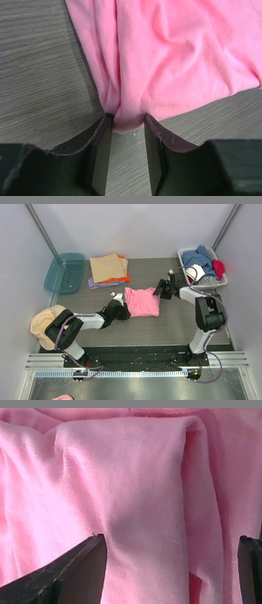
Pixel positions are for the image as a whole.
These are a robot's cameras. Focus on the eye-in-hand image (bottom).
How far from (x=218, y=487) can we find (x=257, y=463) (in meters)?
0.019

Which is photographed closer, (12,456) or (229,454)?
(229,454)

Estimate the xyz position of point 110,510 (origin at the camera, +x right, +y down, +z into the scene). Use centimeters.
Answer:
(-0.8, 0.2, 15.2)

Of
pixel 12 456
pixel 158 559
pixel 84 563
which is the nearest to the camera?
pixel 84 563

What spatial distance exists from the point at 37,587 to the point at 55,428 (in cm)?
11.4

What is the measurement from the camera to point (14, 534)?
217 millimetres

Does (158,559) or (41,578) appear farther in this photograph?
(158,559)

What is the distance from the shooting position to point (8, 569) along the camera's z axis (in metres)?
0.242

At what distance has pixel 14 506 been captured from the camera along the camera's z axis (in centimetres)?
20.9

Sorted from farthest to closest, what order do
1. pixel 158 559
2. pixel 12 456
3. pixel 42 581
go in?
pixel 12 456
pixel 158 559
pixel 42 581

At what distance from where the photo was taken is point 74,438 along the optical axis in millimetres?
164

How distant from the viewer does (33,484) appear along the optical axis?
0.184 m

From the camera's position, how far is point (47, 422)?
0.209 metres

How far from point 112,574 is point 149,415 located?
71mm

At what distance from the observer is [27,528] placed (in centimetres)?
21.1

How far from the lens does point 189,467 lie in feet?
0.479

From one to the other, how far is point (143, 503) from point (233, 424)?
0.155 feet

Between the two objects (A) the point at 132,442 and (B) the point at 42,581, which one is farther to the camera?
(A) the point at 132,442

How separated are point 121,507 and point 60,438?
0.151 feet

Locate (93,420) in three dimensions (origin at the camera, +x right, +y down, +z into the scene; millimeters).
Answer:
(-18, -43, 189)

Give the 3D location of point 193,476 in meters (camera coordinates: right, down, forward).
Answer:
(0.025, -0.012, 0.147)

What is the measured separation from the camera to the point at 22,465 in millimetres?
184

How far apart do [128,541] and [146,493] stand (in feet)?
0.072
